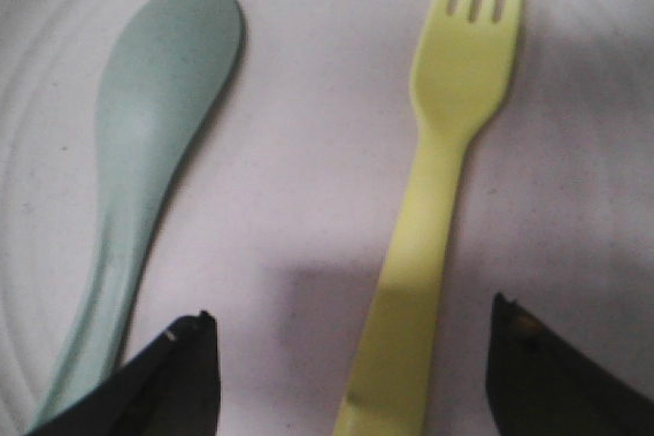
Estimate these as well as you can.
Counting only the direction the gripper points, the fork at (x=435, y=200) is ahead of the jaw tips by 4cm.
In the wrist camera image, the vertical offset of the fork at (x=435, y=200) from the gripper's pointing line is 2cm up.
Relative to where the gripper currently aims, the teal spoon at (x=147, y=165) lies 5cm left and 3cm up.
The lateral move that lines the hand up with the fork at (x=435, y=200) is 2cm right.
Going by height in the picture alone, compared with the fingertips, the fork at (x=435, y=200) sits higher.
